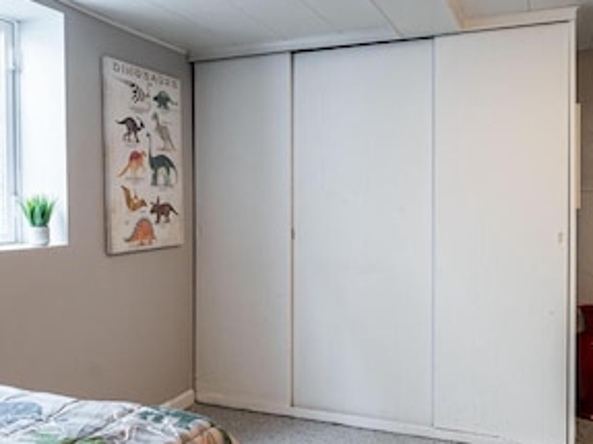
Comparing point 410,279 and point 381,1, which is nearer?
point 381,1

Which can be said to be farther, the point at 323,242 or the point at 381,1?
the point at 323,242

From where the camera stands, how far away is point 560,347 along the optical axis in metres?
2.95

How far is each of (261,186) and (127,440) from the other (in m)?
2.46

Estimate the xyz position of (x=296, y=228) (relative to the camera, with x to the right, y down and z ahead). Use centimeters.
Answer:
(0, 4, 355)

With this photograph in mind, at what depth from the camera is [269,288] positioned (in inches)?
142

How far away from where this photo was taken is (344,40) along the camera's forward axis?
3.31 meters

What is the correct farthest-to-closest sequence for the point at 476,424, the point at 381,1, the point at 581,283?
the point at 581,283 → the point at 476,424 → the point at 381,1

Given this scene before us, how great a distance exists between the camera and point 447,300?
3.18m

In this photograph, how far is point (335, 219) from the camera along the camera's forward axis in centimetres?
345

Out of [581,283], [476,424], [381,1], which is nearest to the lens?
[381,1]

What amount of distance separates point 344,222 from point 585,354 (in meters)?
1.66

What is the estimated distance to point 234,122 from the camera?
364 cm

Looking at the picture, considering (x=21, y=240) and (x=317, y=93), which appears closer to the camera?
(x=21, y=240)

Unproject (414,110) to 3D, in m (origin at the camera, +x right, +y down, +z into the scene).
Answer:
(0.68, -0.65, 3.24)

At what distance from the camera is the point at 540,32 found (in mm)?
2935

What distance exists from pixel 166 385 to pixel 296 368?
811 millimetres

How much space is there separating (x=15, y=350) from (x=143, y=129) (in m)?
1.38

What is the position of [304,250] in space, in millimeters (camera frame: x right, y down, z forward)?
(51, 179, 3531)

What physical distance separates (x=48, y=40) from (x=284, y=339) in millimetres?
2155

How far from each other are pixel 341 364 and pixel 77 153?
1.94m

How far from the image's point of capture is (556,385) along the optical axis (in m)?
2.95

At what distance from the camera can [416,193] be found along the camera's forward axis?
10.7ft
